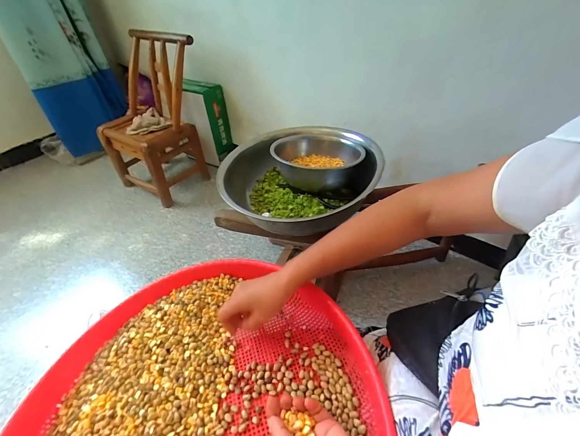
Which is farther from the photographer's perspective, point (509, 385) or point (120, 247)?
point (120, 247)

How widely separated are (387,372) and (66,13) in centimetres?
187.2

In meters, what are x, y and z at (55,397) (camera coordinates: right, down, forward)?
(-0.347, 0.265, 0.404)

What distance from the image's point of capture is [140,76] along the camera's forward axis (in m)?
1.605

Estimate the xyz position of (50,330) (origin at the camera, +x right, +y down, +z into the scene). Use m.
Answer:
(-0.756, 0.354, 0.863)

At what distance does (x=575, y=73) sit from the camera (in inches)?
27.49

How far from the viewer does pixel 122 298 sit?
36.66 inches

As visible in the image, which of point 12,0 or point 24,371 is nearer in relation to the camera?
point 24,371

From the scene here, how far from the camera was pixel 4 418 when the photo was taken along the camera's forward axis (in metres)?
0.705

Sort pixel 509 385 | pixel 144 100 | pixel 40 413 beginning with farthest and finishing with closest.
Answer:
1. pixel 144 100
2. pixel 40 413
3. pixel 509 385

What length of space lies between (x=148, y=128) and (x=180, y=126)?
134 mm

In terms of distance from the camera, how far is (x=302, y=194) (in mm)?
662

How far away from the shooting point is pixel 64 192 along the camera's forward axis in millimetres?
1358

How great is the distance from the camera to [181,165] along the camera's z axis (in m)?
1.500

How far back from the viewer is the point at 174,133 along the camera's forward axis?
114.2cm

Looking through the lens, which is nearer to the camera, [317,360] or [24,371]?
[317,360]

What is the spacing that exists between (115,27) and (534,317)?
2050 mm

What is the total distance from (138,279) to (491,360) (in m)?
1.057

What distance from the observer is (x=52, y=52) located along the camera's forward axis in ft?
4.144

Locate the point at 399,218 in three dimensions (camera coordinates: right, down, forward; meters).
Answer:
(0.138, 0.001, 0.345)

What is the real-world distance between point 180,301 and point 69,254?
91.4 centimetres

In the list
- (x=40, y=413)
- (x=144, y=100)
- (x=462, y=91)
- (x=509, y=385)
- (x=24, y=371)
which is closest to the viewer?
(x=509, y=385)

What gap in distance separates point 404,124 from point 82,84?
1578 mm
